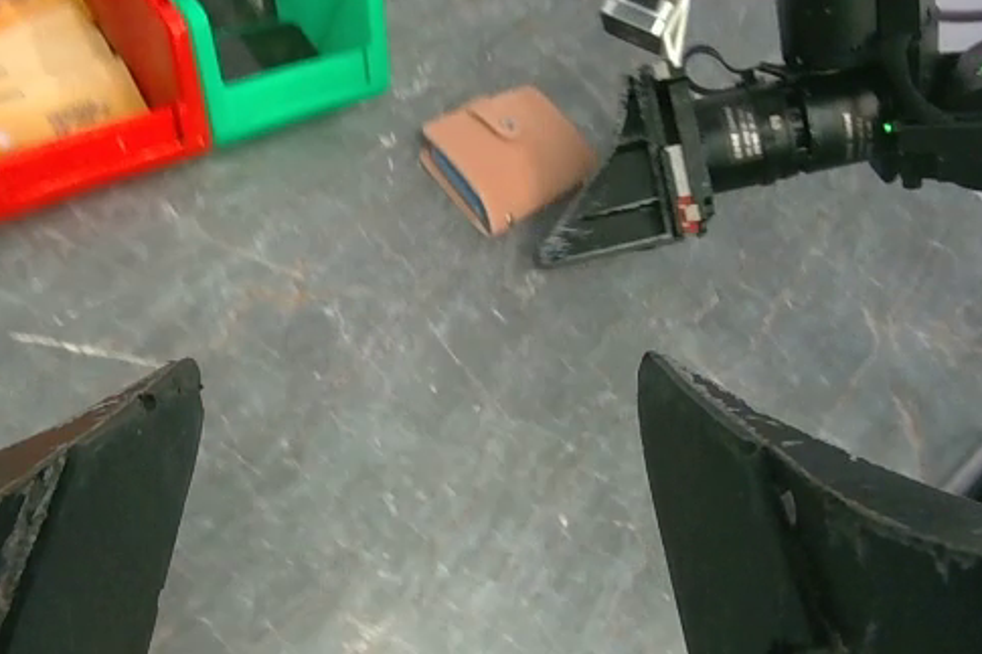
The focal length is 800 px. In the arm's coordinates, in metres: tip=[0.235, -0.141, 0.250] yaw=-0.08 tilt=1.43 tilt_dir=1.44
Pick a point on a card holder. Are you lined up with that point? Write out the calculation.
Card holder: pixel (507, 156)
Going straight down, the gripper lands at: (243, 595)
Error right in the picture: about 0.131 m
Error up in the picture: about 0.264 m
Picture right, in the arm's axes = (cos(yaw), sin(yaw)) = (cos(-0.08), sin(-0.08)) = (0.997, -0.080)
Picture up, in the arm's axes = (-sin(yaw), cos(yaw)) = (0.080, 0.997)
Move = error right * picture right + error up * picture up = 0.131 * (0.997, -0.080) + 0.264 * (0.080, 0.997) = (0.152, 0.253) m
Target = tip + move = (0.235, -0.141) + (0.152, 0.253) = (0.387, 0.112) m
Distance to move = sqrt(0.152^2 + 0.253^2) = 0.295 m
Lined up (within 0.02 m)? 0.295 >= 0.02, so no
